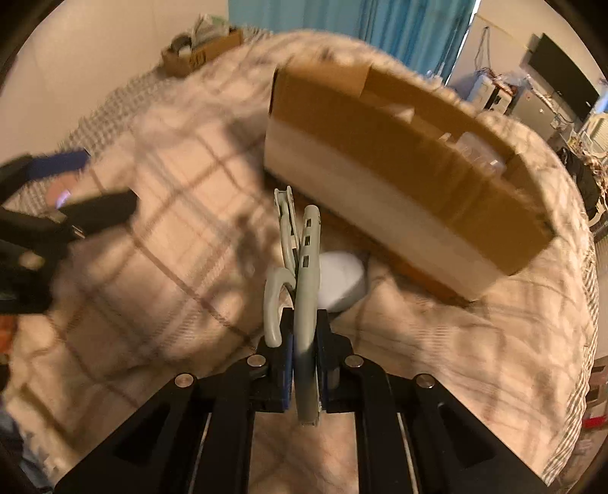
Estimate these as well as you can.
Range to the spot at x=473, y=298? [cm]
15.2 cm
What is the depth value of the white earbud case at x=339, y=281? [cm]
16.7 cm
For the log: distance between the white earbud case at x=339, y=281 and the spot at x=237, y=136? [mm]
157 mm
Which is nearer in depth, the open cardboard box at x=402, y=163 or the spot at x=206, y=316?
the open cardboard box at x=402, y=163
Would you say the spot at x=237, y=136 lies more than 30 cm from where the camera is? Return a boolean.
false
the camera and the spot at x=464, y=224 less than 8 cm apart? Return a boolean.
false
